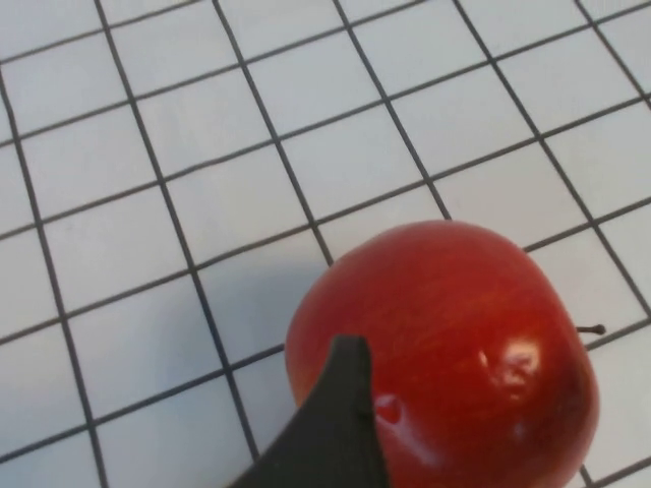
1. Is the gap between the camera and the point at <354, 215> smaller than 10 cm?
No
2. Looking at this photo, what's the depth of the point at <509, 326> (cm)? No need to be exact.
14 cm
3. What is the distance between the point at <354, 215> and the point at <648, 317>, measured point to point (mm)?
110 mm
